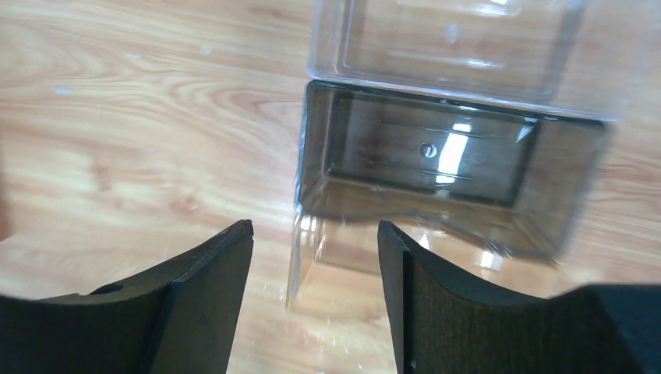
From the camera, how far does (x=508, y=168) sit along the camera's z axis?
9.67 inches

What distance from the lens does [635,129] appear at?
0.22 m

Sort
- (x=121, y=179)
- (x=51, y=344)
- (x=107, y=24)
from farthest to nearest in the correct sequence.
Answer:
1. (x=121, y=179)
2. (x=107, y=24)
3. (x=51, y=344)

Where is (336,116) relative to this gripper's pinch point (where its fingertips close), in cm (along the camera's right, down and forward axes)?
(1.3, -7.2, 10.8)

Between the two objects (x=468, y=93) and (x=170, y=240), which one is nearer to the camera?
(x=468, y=93)

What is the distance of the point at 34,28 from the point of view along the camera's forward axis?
0.925ft

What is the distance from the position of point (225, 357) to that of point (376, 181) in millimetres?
182

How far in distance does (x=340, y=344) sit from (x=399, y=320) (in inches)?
9.59

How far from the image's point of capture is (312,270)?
11.90 inches

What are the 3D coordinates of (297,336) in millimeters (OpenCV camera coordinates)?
(-30, 149, 328)

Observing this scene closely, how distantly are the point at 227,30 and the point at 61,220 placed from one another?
264 mm

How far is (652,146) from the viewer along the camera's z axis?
0.23 metres

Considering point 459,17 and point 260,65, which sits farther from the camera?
point 260,65

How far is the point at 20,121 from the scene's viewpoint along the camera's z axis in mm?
313

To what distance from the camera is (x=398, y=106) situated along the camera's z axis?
247 mm

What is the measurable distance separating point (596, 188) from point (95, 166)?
0.42m

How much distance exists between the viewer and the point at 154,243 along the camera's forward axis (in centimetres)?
32.6

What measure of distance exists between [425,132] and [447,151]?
2.2cm

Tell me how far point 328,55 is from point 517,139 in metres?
0.15

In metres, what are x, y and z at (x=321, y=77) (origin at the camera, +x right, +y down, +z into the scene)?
(-0.004, -0.081, 0.251)

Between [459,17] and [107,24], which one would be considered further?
[107,24]

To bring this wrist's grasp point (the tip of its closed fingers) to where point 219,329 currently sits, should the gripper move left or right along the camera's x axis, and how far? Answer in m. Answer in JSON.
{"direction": "left", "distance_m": 0.028}

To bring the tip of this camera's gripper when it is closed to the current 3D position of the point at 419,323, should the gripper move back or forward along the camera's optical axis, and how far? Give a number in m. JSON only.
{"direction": "back", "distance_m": 0.067}

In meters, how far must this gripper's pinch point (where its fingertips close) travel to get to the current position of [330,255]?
0.15

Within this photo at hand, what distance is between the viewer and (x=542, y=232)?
256 mm

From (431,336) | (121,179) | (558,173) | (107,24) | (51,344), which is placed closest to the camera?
(51,344)

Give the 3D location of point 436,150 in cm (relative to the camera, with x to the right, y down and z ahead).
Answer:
(8.2, -2.6, 25.2)
